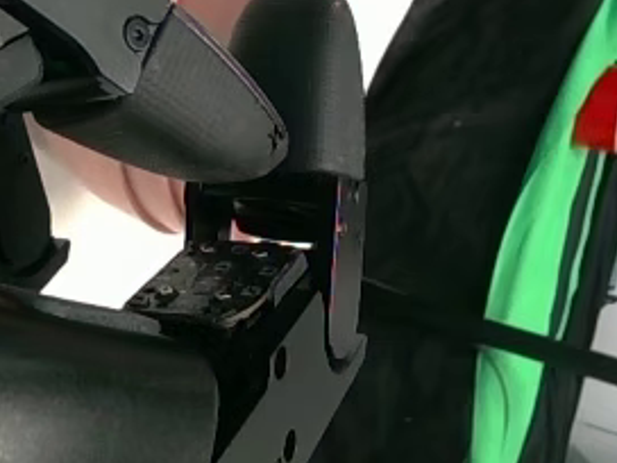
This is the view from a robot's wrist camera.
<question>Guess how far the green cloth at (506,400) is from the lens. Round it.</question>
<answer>99 cm</answer>
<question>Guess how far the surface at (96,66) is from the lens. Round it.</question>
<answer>9 cm</answer>
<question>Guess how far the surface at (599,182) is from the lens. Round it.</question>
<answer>123 cm</answer>
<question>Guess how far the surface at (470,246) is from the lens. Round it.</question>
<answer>98 cm</answer>
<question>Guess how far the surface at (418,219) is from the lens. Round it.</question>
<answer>100 cm</answer>
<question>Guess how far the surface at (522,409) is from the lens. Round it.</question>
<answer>103 cm</answer>
